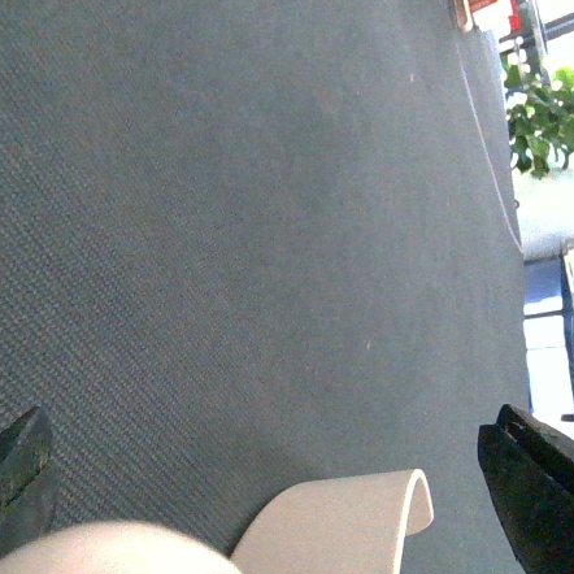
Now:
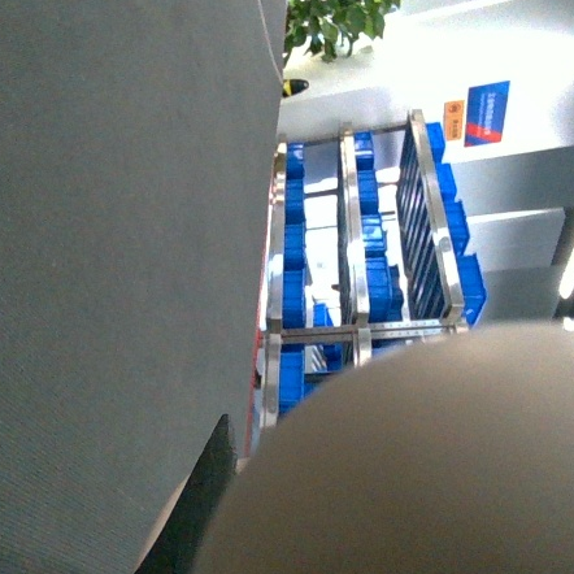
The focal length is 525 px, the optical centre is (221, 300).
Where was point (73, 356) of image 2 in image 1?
out of view
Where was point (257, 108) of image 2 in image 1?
[512, 306]
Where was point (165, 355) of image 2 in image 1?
out of view
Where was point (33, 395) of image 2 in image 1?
out of view
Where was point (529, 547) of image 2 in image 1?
out of view
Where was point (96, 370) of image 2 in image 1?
out of view
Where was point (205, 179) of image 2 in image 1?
hidden
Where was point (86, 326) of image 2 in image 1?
out of view
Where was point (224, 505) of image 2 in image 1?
on the gripper
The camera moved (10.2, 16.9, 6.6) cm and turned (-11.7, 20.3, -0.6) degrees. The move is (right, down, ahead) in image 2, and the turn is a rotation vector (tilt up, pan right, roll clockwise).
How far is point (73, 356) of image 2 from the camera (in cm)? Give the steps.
Match in image 1: out of view, so can't triangulate
Estimated depth: about 32.6 cm
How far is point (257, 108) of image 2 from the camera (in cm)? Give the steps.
Match in image 1: (512, 306)
Lens distortion: small
With the camera's turn undone = (512, 306) rotated by (11.7, -20.3, 0.6) degrees = (304, 204)
Shift in y = 204 - 108 = 96 px
Pixels from centre = 204 - 300 = -96 px
Depth = (focal length * move down - pixels from centre * move ahead) / shift = (525 * 16.9 - (-96) * 6.6) / 96 = (8872.5 - (-633.6)) / 96 = 9506.1 / 96 = 99.0 cm
